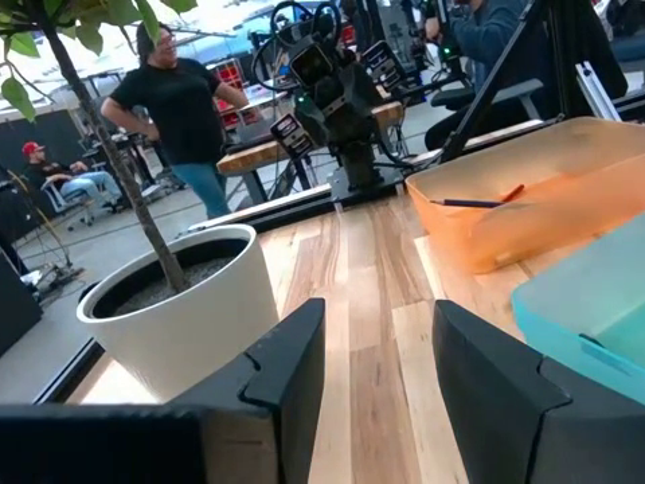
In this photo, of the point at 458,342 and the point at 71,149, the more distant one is the point at 71,149.
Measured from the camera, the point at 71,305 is 134.9 inches away.
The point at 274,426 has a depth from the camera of 2.2 inches.
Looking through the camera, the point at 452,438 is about 10.8 inches away.
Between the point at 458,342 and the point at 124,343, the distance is 9.9 inches.
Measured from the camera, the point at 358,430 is 12.1 inches away.
